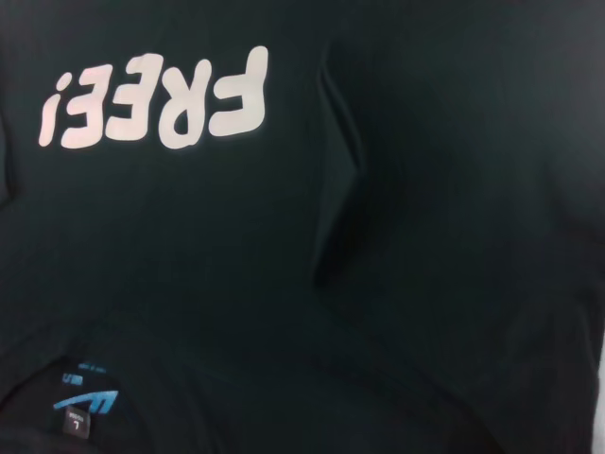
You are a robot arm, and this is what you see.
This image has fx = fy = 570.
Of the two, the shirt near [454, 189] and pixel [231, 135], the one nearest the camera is the shirt near [454, 189].
